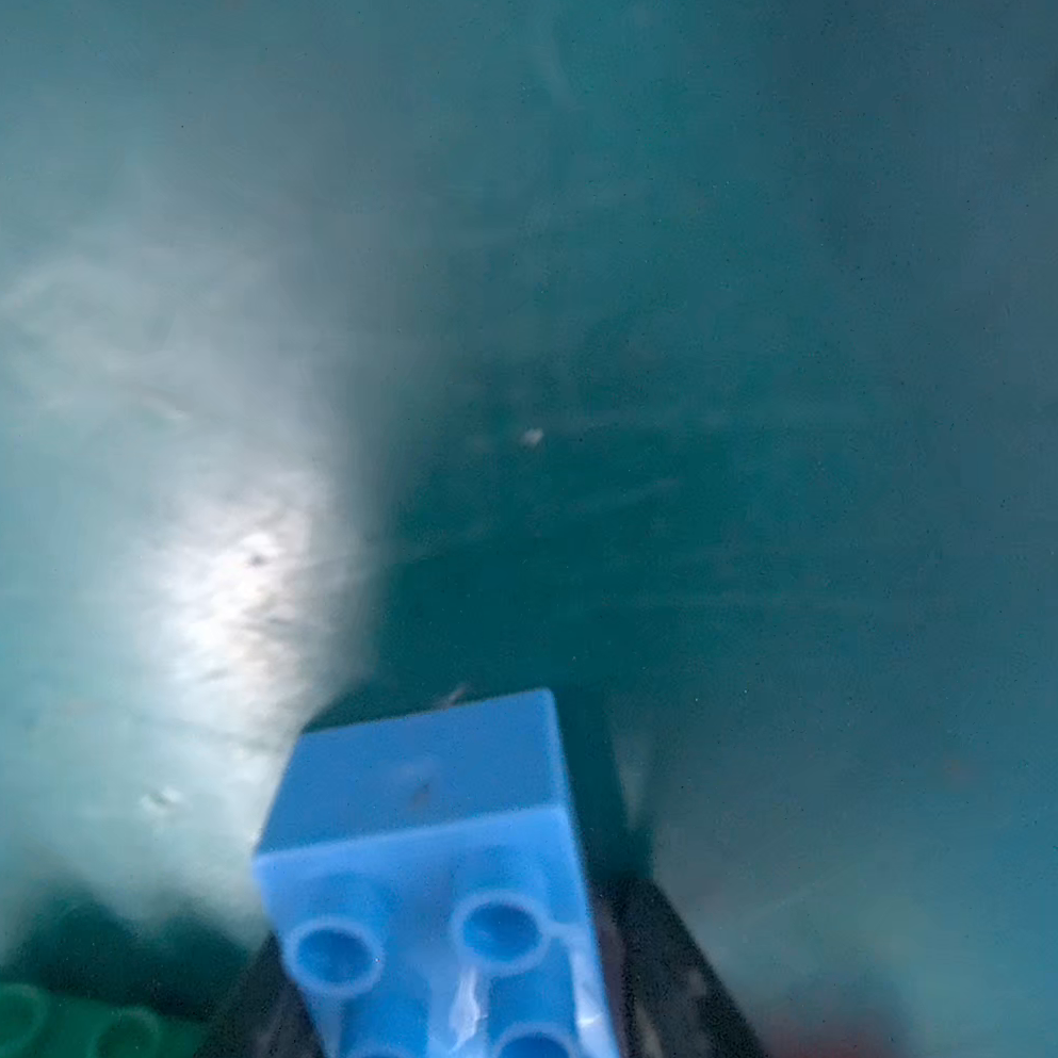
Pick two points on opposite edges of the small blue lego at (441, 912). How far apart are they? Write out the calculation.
Actual span: about 3.0 cm
Edge pixels: (281, 943), (586, 885)
Span in the image = sqrt((586 - 281)^2 + (943 - 885)^2) = 310 px
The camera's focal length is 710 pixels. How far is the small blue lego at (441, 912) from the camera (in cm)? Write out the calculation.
Distance = focal length * actual span / span in the image = 710 * 3.0 / 310 = 6.9 cm
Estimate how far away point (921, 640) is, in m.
0.08
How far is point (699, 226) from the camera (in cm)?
6.7
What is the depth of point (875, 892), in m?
0.09
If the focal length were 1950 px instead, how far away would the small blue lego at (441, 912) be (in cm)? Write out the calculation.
Distance = focal length * actual span / span in the image = 1950 * 3.0 / 310 = 18.9 cm
